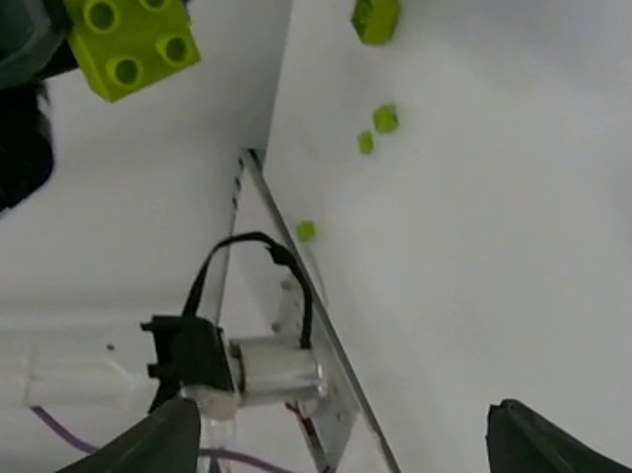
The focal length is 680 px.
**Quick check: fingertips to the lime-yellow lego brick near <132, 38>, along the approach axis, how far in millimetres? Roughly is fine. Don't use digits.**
one hundred three millimetres

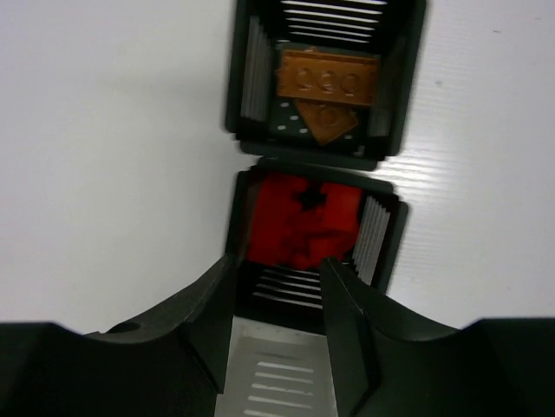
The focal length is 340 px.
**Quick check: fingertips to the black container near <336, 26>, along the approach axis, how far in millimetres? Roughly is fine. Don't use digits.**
one hundred thirty-seven millimetres

